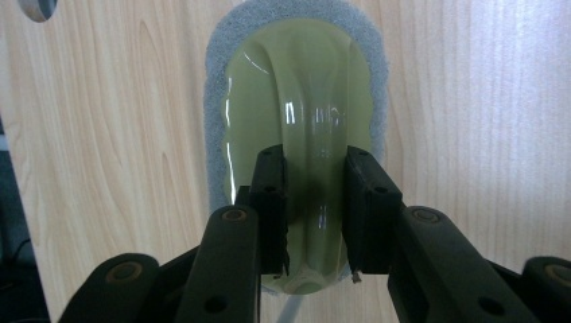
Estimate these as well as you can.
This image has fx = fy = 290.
pixel (371, 183) camera distance (cm) ... 8.0
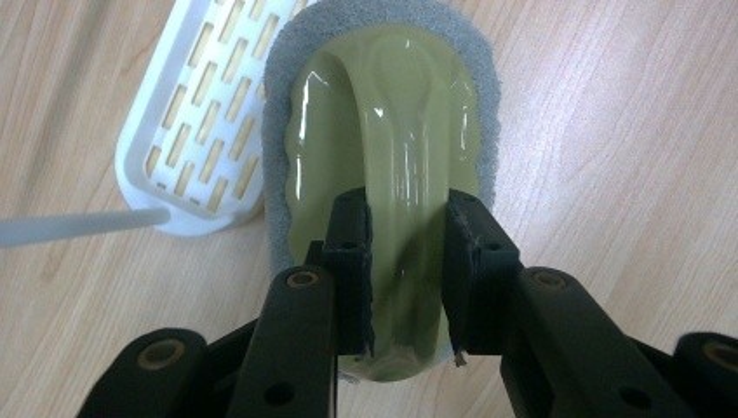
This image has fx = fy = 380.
pixel (712, 199) camera distance (cm) ... 18.3
